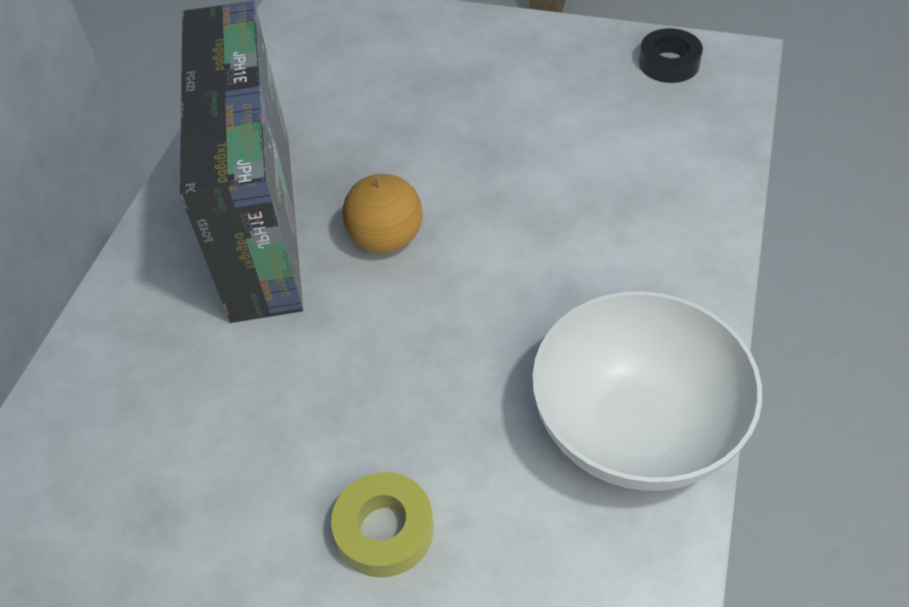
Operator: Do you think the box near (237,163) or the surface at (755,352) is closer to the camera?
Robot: The box near (237,163) is nearer the lens.
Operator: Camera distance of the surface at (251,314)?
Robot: 0.748 m from the camera.
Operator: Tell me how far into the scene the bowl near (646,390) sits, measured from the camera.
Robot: I'd estimate 0.692 m.
